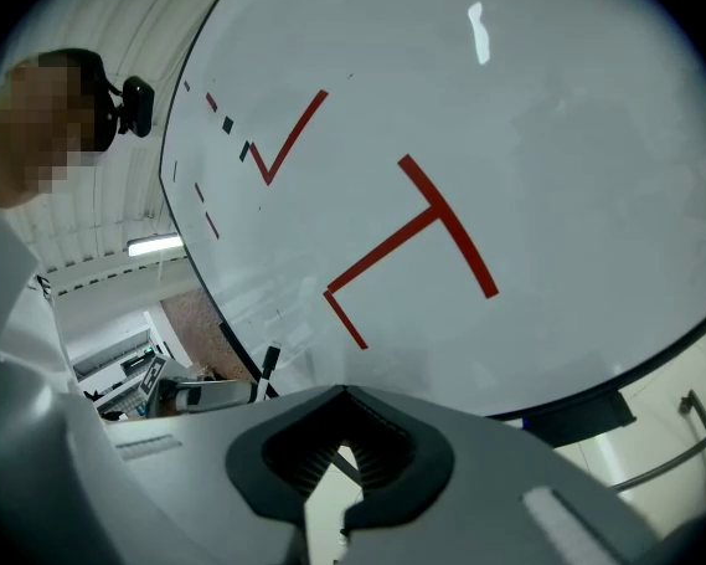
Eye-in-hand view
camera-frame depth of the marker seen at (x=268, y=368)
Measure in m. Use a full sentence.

Seen from the camera, the marker seen at (x=268, y=368) lies at a depth of 0.176 meters.

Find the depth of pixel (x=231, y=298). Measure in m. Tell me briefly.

Measured from the camera, pixel (x=231, y=298) is 0.348 meters away.

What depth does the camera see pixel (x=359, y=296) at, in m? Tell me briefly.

Pixel (x=359, y=296) appears at a camera distance of 0.188 meters.

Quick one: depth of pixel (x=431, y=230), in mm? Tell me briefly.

Pixel (x=431, y=230) is at a depth of 134 millimeters.

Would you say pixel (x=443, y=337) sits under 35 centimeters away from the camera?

yes

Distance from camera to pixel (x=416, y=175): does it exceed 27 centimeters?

no

